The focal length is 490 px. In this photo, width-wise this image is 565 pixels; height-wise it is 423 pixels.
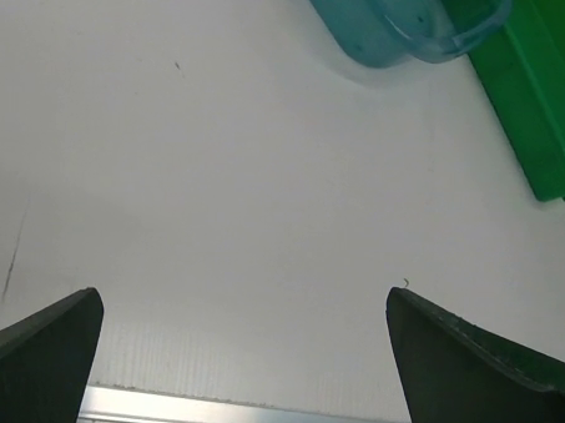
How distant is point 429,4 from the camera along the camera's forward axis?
0.660 m

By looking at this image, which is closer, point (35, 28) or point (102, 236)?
point (102, 236)

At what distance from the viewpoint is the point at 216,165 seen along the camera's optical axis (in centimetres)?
41.9

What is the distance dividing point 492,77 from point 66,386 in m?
0.661

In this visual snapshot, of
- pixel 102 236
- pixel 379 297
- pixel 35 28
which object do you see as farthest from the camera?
pixel 379 297

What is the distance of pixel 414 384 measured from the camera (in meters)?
0.125

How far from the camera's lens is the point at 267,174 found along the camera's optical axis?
1.455 ft

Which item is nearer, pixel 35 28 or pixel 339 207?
pixel 35 28

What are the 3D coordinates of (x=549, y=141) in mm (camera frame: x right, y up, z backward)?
(317, 83, -619)

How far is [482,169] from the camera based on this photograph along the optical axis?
61.5cm

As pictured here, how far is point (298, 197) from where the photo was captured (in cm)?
45.3

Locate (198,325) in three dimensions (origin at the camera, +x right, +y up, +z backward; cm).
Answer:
(-6.7, -8.8, -36.8)

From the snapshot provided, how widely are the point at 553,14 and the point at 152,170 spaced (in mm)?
718

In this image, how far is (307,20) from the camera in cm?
53.3

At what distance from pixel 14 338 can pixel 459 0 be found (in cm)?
68.7

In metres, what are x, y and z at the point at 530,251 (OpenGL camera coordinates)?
(0.296, -0.049, -0.613)

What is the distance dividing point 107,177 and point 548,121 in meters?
0.514

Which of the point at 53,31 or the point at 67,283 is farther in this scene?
the point at 53,31

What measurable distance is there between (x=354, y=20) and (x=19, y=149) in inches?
13.37

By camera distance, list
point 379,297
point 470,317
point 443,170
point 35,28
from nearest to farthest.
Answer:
point 35,28 → point 379,297 → point 470,317 → point 443,170

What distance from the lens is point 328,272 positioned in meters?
0.445

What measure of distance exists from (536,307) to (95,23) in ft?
1.816

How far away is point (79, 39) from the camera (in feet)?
1.279
